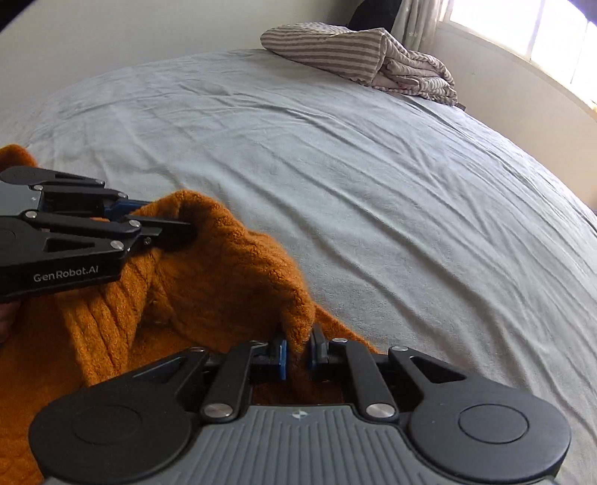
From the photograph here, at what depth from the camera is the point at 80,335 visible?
87mm

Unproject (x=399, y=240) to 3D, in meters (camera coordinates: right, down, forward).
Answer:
(0.087, -0.020, 0.238)

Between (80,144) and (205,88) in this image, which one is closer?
(80,144)

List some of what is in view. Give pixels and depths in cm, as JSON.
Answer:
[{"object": "orange knit sweater", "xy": [194, 283], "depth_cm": 13.8}]

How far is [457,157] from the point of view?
0.41 meters

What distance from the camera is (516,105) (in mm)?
1185

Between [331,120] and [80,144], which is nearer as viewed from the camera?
[80,144]

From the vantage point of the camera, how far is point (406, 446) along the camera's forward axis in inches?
1.72

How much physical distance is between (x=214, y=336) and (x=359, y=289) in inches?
4.24

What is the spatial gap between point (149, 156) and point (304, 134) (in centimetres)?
20.3

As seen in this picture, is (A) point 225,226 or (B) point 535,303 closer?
(A) point 225,226

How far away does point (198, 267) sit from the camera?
5.48 inches

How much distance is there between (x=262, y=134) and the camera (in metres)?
0.33

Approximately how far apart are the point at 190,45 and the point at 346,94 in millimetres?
1136

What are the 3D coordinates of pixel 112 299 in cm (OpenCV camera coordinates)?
(-8.7, 1.7, 10.6)

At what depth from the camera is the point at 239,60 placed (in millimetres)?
651

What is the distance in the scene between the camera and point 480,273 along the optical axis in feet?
0.76

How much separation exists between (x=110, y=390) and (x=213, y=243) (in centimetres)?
9.3
